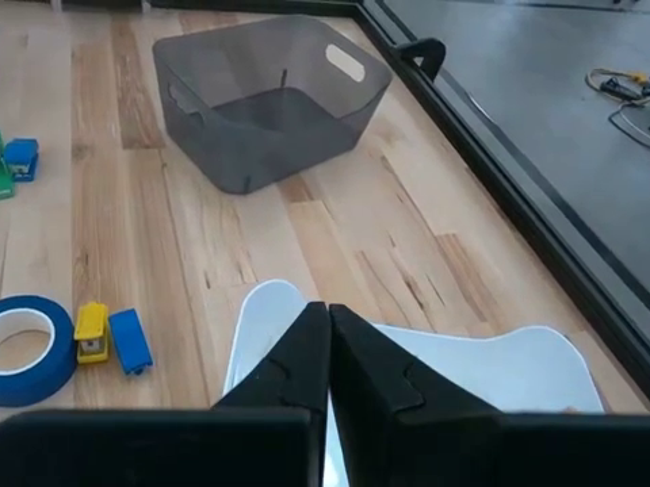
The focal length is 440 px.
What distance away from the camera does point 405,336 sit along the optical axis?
0.277 metres

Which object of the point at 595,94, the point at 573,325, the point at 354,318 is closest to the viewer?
the point at 354,318

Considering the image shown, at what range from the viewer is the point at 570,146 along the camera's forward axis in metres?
2.485

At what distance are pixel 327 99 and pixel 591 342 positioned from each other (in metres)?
0.346

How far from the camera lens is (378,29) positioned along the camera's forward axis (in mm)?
640

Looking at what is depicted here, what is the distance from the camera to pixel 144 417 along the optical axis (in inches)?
1.34

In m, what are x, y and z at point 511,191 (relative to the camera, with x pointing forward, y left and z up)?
(0.463, -0.187, 0.053)

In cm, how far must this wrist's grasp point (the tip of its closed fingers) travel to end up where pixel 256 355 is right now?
13.0

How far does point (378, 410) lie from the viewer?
64 millimetres

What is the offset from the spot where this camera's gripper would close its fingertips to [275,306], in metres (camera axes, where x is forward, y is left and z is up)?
(0.132, 0.028, -0.016)

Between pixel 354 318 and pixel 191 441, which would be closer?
pixel 191 441

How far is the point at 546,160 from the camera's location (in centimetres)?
235.2

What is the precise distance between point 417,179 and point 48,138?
35.7 centimetres

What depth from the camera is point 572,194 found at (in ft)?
7.236

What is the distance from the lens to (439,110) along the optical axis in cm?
54.2

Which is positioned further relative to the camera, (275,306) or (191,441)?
(275,306)

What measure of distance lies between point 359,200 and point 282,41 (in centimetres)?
20.0

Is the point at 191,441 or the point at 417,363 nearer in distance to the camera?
the point at 191,441

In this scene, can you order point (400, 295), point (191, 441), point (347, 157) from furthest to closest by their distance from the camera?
point (347, 157)
point (400, 295)
point (191, 441)

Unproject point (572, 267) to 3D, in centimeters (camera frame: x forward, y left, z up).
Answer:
(41.1, -21.8, -2.1)

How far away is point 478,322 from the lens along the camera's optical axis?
364 millimetres

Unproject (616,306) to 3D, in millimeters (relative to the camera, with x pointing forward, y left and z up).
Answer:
(390, -244, -53)

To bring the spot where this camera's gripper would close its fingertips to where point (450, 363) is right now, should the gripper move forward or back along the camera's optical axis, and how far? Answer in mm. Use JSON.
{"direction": "forward", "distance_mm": 182}

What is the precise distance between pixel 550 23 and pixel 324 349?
4346mm

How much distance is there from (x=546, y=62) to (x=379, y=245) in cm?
332.0

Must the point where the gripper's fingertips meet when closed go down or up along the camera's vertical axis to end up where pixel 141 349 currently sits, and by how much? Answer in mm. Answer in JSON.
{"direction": "down", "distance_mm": 46}

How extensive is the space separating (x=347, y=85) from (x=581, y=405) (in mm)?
353
